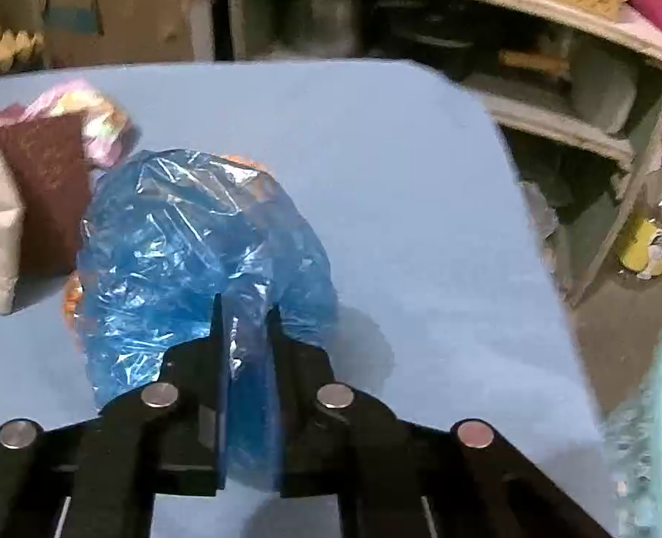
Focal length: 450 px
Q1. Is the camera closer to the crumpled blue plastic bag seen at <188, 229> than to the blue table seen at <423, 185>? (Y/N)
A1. Y

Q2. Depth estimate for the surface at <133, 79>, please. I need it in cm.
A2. 37.1 cm

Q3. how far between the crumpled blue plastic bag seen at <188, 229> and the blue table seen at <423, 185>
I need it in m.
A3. 0.197 m

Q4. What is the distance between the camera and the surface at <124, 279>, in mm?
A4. 124 mm

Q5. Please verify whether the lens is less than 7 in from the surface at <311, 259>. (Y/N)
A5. Y

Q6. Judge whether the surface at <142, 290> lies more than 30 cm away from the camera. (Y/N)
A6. N

